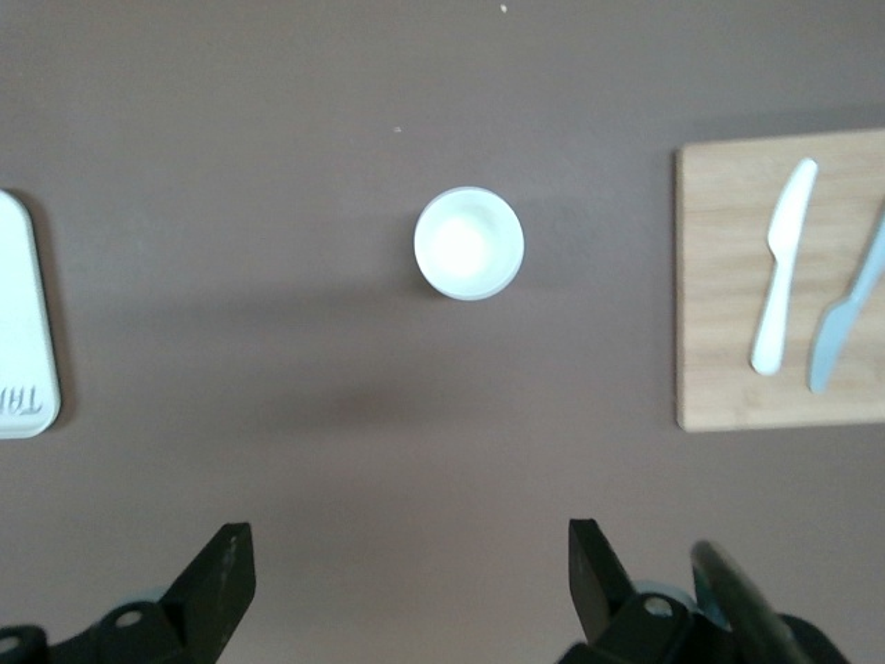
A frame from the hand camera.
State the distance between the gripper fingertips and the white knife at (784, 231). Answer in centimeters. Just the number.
41.5
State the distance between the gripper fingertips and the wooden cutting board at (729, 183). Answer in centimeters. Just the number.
40.0
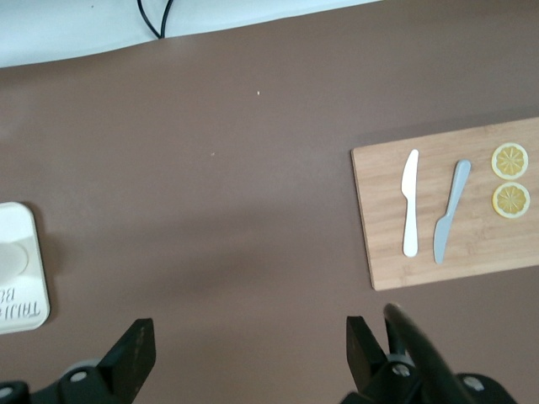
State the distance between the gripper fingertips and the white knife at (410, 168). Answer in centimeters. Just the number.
44.8
